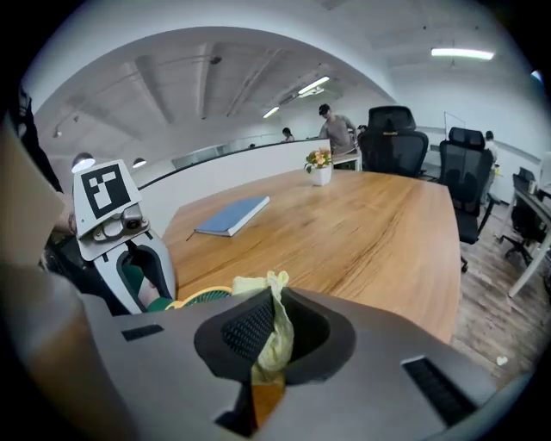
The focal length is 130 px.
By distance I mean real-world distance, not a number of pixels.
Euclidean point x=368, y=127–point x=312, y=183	76.4 cm
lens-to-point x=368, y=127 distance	71.7 cm
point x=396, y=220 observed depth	21.4 cm
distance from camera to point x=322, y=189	47.0 cm
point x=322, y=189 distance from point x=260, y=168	62.0 cm
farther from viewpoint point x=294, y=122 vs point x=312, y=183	point x=294, y=122
